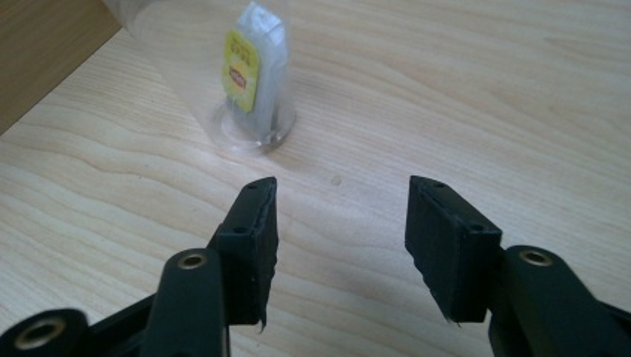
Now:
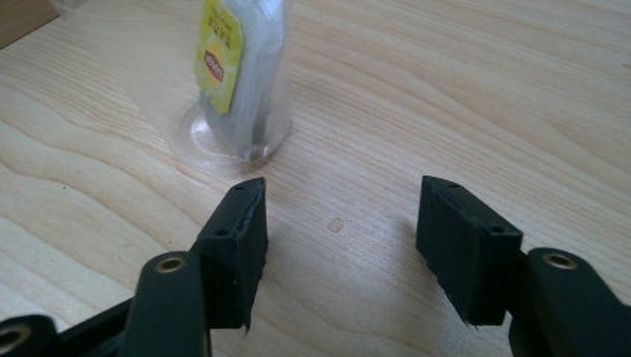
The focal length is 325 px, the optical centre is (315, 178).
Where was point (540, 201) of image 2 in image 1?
[480, 148]
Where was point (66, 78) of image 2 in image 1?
[118, 97]
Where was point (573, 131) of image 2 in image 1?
[505, 95]
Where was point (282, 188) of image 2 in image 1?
[294, 160]
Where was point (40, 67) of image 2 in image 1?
[97, 91]
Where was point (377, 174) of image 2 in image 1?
[362, 143]
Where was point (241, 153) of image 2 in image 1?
[264, 138]
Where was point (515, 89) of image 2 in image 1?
[462, 67]
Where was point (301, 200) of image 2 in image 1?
[309, 166]
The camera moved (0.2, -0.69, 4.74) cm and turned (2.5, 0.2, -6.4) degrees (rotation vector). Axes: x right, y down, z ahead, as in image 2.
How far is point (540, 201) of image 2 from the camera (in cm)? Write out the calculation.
Match in image 1: (480, 148)
Lens distortion: small
With the camera's turn undone = (480, 148) rotated by (-2.5, -0.2, 6.4) degrees = (480, 181)
Disparity in x = 480 - 540 = -60 px
Pixels from centre = 480 - 315 = 165 px
Depth = (focal length * move right - pixels from centre * move ahead) / disparity = (325 * 0.2 - 165 * 4.74) / (-60) = (65 - 782.1) / (-60) = -717.1 / (-60) = 12.0 cm
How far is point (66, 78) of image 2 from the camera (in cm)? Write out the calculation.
Match in image 1: (118, 97)
Lens distortion: small
With the camera's turn undone = (118, 97) rotated by (-2.5, -0.2, 6.4) degrees = (128, 91)
Disparity in x = 128 - 66 = 62 px
Pixels from centre = 128 - 315 = -187 px
Depth = (focal length * move right - pixels from centre * move ahead) / disparity = (325 * 0.2 - (-187) * 4.74) / 62 = (65 - (-886.38)) / 62 = 951.38 / 62 = 15.3 cm
